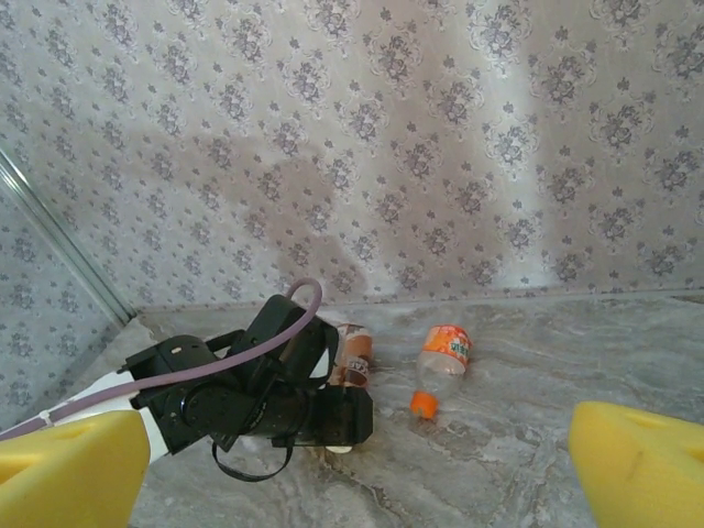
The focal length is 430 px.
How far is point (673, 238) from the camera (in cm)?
53.8
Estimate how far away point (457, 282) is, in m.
0.669
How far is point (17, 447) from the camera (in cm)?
7.4
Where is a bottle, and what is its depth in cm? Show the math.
Pixel: (441, 365)
Edges: (424, 417), (454, 326)
Span in the image = √((454 - 424)² + (417 - 326)²) = 96 px
True span ≈ 11.8 cm
Distance = focal length × true span / span in the image = 430 × 11.8 / 96 = 52.9 cm
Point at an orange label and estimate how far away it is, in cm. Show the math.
Pixel: (448, 340)
Edges: (427, 333), (469, 349)
Span in the image = √((469 - 427)² + (349 - 333)²) = 45 px
True span ≈ 5.4 cm
Distance = focal length × true span / span in the image = 430 × 5.4 / 45 = 51.6 cm
